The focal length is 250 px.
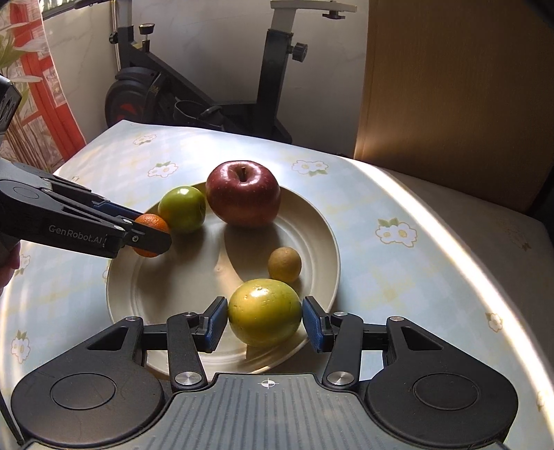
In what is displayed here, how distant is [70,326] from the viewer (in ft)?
0.64

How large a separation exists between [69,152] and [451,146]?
3.298ft

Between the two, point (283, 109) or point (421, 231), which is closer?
point (421, 231)

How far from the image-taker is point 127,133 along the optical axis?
45.0 centimetres

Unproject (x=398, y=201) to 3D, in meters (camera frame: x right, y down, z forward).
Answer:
(0.150, -0.047, 0.266)

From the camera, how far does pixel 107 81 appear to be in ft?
3.05

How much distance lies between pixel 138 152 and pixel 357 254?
1.233 feet

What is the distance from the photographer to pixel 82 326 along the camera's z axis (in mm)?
196

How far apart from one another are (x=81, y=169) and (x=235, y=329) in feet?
1.50

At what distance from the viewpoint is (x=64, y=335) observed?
0.19m

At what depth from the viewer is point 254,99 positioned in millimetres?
954

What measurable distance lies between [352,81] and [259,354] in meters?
0.92

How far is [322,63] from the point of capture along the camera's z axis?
737 millimetres

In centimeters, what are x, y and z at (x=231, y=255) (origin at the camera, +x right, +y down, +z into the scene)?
(-3.1, 1.1, 23.1)

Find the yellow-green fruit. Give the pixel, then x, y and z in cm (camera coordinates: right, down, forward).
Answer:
[265, 312], at (0.0, 3.3, 12.3)

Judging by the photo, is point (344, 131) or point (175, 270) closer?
point (175, 270)

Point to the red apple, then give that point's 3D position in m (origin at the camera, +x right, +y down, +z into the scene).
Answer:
(243, 193), at (-0.018, -0.041, 0.206)

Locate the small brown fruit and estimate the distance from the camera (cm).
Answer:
(285,265), 19.3 cm

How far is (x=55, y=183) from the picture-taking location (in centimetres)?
15.1

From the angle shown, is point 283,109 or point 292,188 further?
point 283,109

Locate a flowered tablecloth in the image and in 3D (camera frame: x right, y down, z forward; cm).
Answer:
[364,194], at (11.1, -5.6, 27.7)
